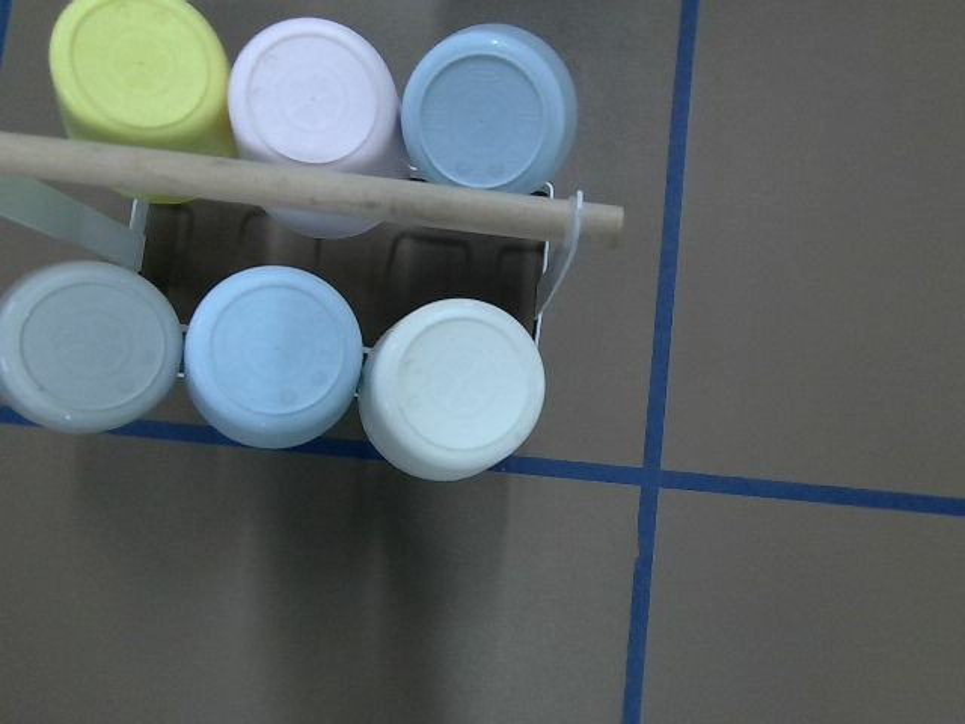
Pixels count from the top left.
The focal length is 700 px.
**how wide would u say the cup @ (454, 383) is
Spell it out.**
seven centimetres

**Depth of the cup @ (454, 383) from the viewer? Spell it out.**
twenty-three centimetres

